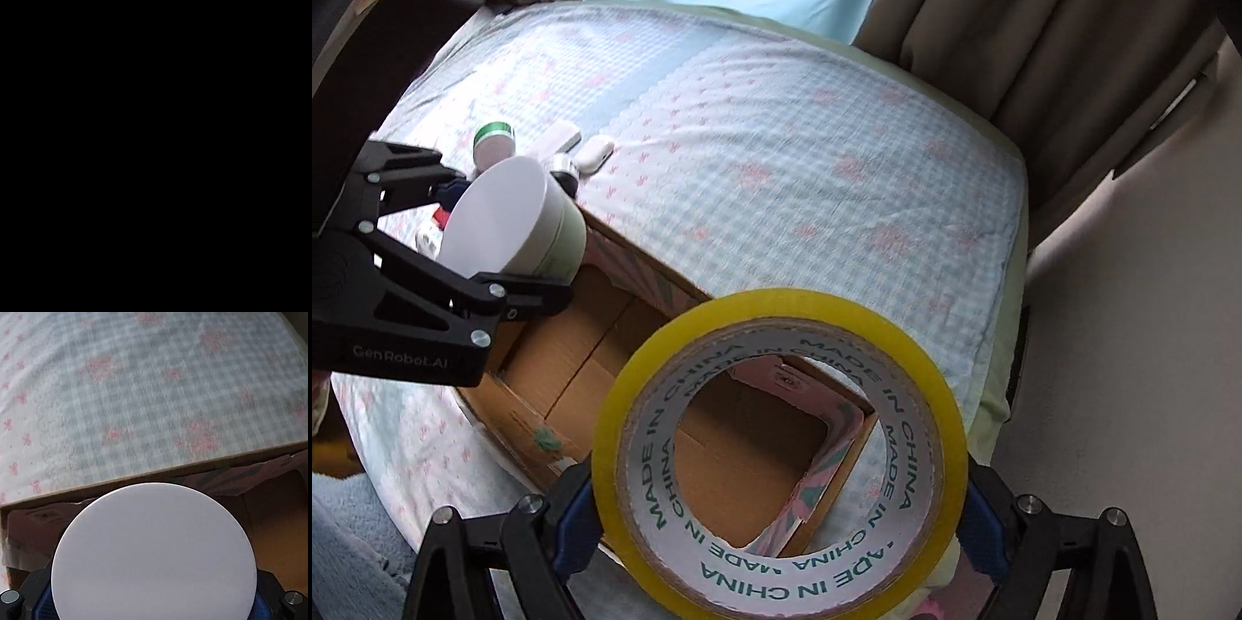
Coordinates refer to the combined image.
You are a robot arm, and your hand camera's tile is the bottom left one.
Query: distance camera the white round jar located at (154, 579)
Report lengths in cm. Number only.
Result: 8
Query: Which of the cardboard box located at (280, 525) or the bedspread located at (132, 369) is the shorter distance from the camera?
Result: cardboard box
Query: How far does the camera sit from pixel (146, 443)? Report lengths in cm. Number only.
Result: 30
Query: distance camera pixel (145, 616)
Report lengths in cm. Number only.
Result: 7
